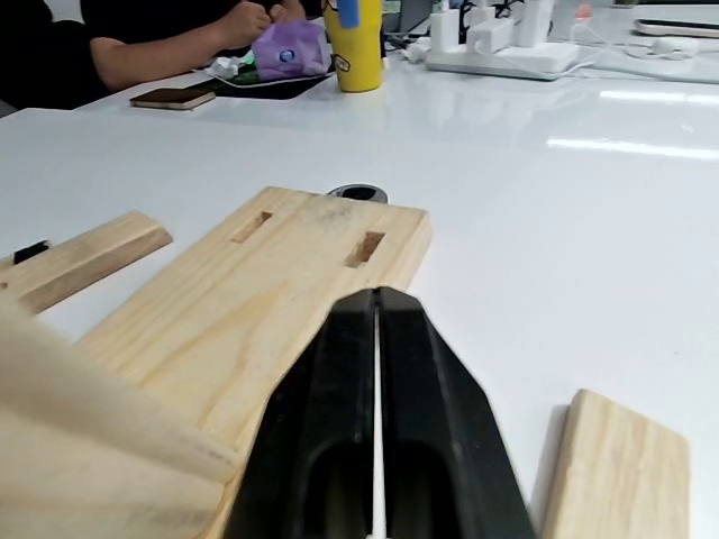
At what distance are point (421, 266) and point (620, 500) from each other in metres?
0.15

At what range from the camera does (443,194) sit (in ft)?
0.92

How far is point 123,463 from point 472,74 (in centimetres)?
62.2

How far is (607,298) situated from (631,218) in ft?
0.29

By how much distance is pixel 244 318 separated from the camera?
173mm

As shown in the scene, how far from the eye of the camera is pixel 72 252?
238 millimetres

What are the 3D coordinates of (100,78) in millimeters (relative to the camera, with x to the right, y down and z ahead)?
(-547, -432, 702)

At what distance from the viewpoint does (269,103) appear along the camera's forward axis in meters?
0.53

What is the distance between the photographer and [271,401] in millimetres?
65

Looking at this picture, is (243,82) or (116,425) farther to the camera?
(243,82)

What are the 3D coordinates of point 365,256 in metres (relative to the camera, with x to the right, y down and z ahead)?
(0.001, -0.018, 0.209)

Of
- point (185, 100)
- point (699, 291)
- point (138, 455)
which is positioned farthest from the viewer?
point (185, 100)

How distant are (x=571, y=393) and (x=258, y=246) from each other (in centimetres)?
18.6

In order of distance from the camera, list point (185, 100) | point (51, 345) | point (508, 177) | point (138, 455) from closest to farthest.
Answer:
point (51, 345) → point (138, 455) → point (508, 177) → point (185, 100)

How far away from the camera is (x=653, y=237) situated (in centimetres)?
21.9

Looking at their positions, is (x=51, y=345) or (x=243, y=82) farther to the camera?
(x=243, y=82)

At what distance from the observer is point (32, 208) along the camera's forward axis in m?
0.34

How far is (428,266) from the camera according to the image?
8.68 inches

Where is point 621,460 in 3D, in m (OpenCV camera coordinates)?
(0.087, 0.059, 0.115)

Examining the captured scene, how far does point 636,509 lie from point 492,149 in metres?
0.31

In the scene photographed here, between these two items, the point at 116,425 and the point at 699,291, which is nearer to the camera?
the point at 116,425

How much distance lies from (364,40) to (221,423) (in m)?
0.53

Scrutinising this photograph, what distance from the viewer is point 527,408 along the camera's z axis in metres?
0.15
